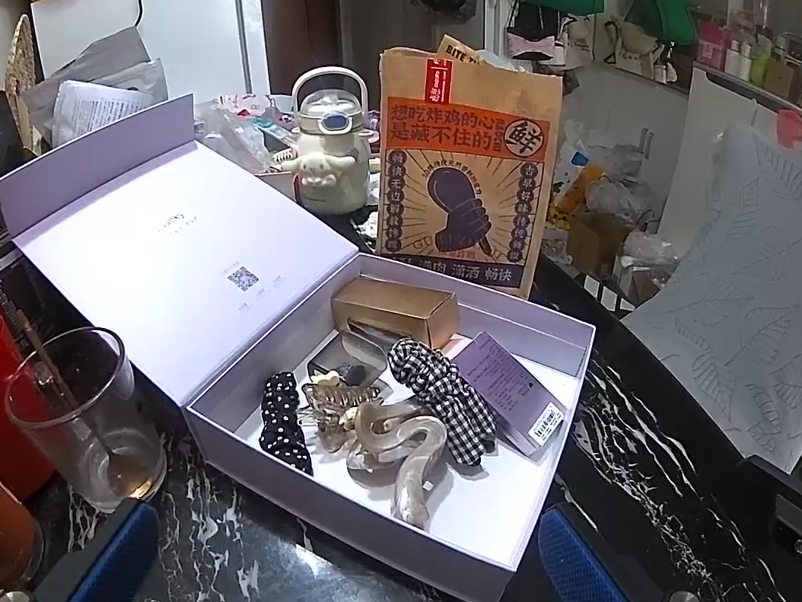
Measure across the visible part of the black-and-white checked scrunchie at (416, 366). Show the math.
Real size: about 9.3 cm
Edge pixels: (403, 339), (484, 452)
Size in the image = sqrt((484 - 403)^2 + (452 - 339)^2) = 139 px
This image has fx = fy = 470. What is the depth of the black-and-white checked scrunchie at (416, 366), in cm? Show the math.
Depth = focal length * real size / size in the image = 470 * 9.3 / 139 = 31.4 cm
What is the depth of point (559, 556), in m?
0.10
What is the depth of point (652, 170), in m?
1.71
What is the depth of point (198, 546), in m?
0.28
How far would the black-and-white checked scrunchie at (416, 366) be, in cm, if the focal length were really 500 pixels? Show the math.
Depth = focal length * real size / size in the image = 500 * 9.3 / 139 = 33.5 cm
